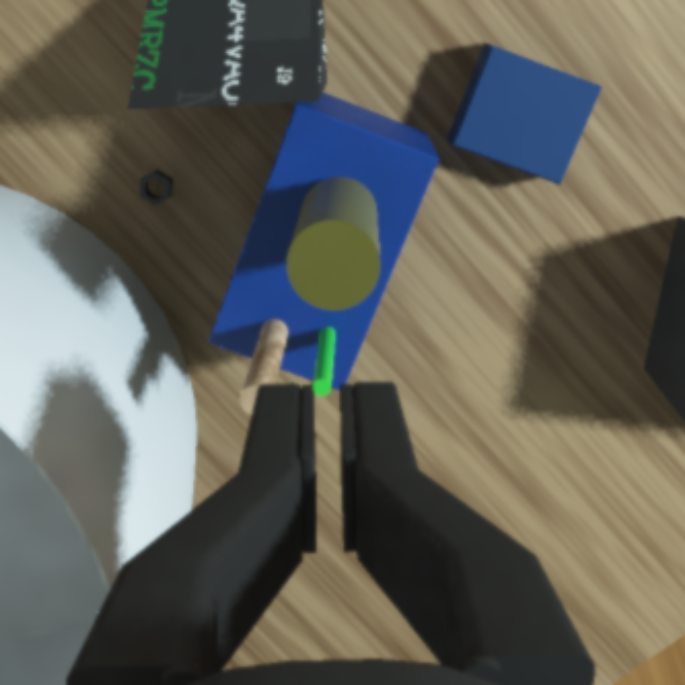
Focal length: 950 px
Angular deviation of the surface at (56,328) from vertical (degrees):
3
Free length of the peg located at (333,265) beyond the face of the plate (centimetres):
5.3
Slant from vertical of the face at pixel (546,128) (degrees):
90
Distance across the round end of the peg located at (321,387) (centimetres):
0.4
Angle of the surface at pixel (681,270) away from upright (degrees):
0
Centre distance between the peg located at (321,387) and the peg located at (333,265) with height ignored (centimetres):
3.5
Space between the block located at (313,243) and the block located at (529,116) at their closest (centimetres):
0.7
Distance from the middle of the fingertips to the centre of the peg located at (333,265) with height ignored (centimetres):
2.2
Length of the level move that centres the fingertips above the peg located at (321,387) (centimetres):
1.3
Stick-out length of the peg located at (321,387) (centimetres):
3.8
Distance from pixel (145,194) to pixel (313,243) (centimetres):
11.9
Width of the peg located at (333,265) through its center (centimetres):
2.0
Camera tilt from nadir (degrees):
20
